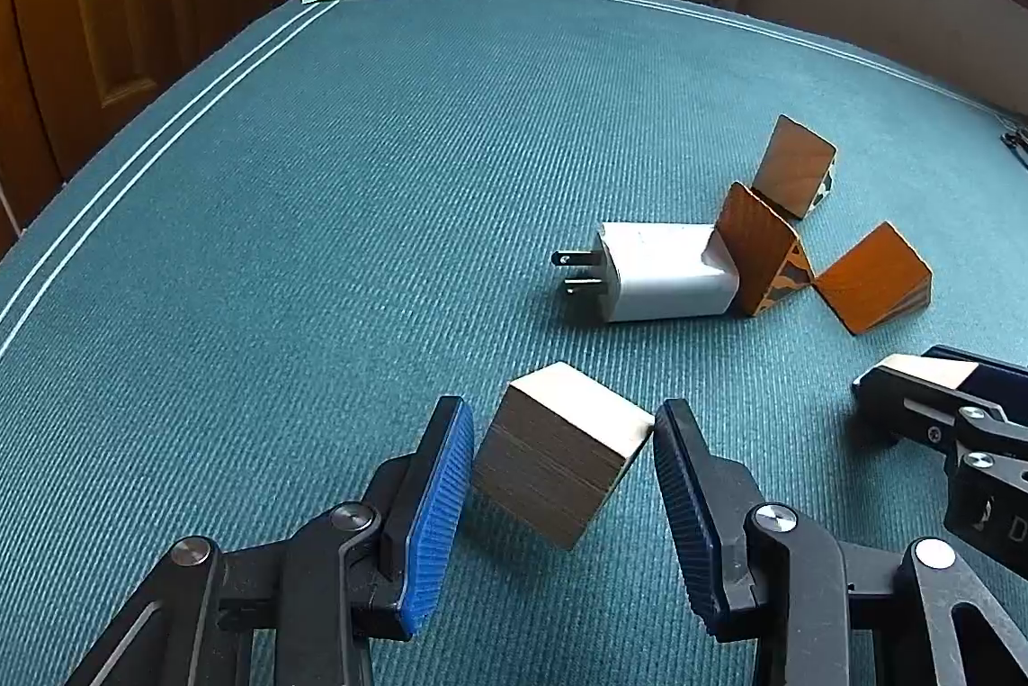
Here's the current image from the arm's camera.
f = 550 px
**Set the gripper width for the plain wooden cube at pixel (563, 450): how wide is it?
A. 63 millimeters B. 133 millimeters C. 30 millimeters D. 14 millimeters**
C

